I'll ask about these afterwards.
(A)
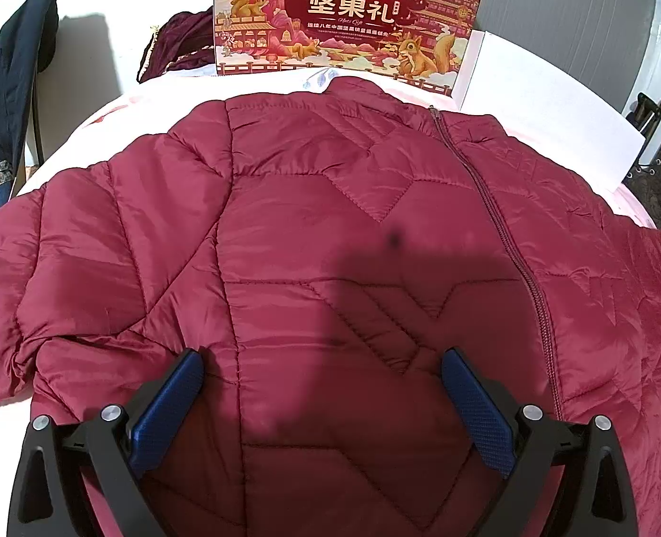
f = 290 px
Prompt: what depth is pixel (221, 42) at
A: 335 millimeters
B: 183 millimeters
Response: A

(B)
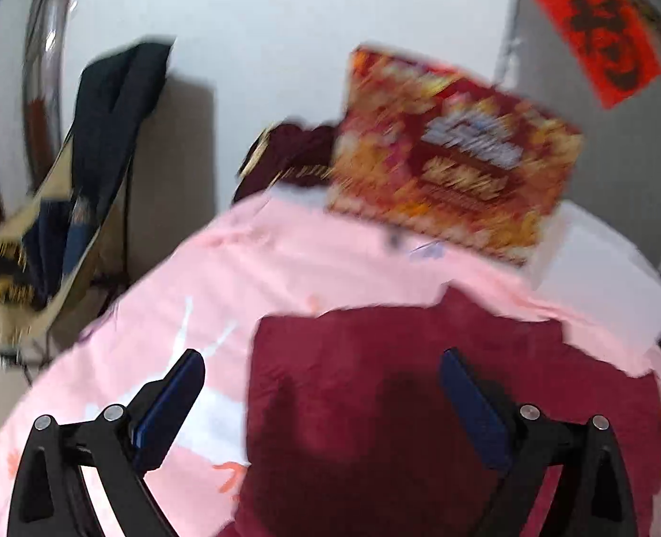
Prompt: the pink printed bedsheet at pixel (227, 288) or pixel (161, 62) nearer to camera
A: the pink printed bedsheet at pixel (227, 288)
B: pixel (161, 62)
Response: A

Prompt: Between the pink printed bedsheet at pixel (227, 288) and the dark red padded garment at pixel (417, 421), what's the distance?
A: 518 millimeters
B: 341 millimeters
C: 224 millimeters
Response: C

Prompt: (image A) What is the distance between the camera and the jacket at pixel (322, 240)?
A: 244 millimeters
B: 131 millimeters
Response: B

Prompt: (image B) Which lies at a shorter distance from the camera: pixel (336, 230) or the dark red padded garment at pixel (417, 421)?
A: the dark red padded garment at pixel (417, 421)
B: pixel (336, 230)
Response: A

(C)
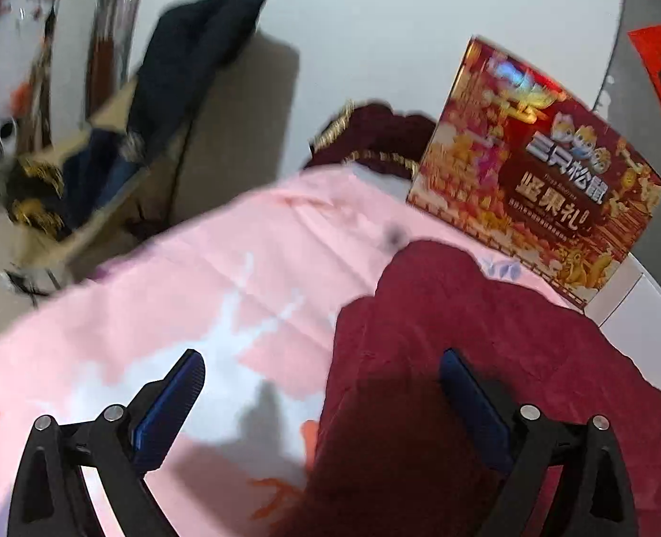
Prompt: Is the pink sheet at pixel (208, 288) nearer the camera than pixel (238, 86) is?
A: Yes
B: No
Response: A

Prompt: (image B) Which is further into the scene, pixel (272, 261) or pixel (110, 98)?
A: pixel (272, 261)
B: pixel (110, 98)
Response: B

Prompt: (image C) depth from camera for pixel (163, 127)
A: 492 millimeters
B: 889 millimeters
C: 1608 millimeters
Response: A

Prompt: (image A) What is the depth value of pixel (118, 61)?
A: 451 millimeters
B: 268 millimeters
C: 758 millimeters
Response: A

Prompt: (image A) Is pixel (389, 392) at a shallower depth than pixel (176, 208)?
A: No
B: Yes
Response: B

